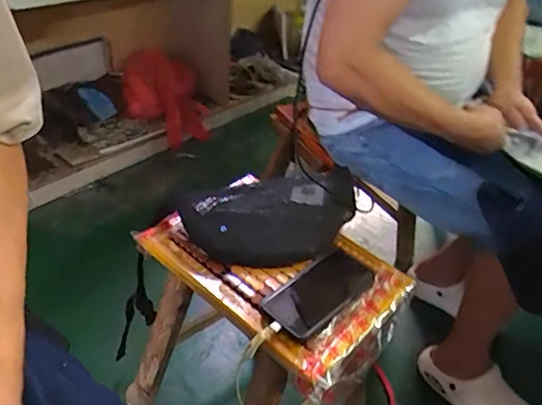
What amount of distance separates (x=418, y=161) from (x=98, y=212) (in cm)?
105.7

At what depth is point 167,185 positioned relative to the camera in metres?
1.643

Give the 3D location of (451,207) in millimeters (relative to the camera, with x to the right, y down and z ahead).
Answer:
(332, 9, 896)

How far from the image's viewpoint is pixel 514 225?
0.843m

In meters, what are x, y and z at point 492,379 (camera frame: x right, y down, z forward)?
(0.472, 0.377, 1.038)

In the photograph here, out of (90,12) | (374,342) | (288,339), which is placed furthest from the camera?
(90,12)

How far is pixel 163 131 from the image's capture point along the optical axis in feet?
5.453

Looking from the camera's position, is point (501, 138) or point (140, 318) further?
point (140, 318)

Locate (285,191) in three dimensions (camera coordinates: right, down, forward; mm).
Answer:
(24, -19, 792)

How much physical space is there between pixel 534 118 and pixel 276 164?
566 millimetres

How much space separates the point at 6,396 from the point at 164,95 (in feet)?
4.902

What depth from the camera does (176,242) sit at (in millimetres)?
744

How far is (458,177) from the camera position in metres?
0.843

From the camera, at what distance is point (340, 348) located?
2.027 feet

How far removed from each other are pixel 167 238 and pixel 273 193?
0.607 feet

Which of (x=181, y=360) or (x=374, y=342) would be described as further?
(x=181, y=360)

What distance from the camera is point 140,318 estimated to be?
1176mm

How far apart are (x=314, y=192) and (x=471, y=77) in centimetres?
35.5

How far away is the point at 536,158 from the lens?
83.2 cm

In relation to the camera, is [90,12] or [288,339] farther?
[90,12]

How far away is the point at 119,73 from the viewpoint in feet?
5.704

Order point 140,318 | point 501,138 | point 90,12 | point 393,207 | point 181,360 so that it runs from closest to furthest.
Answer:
1. point 501,138
2. point 181,360
3. point 140,318
4. point 393,207
5. point 90,12

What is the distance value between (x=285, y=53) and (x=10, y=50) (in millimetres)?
1865
